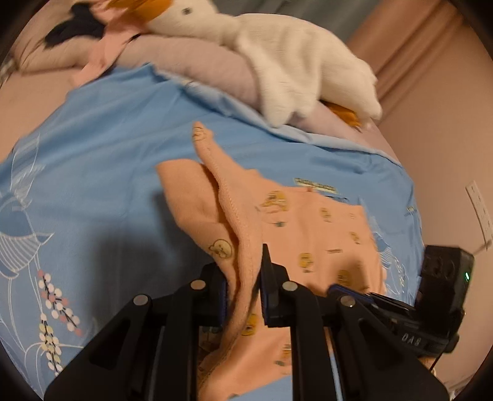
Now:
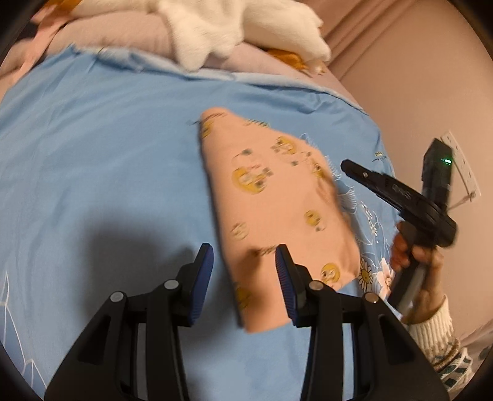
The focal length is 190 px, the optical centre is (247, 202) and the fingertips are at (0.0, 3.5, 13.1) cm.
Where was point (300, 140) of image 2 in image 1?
[354, 201]
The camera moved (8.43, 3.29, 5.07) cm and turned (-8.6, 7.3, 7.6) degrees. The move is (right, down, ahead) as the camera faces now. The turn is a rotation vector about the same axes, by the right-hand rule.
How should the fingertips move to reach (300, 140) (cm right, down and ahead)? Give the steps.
Match in image 1: (354, 201)
Lens distortion: too large to triangulate
Estimated depth ≈ 25.8 cm
Right of the camera ≈ 7.7 cm
Down from the camera ≈ -8.9 cm
Offset = (right, down, depth) − fingertips = (7.7, -8.9, 25.8) − (0.0, 3.5, 13.1) = (7.7, -12.4, 12.7) cm
Between the fingers? no
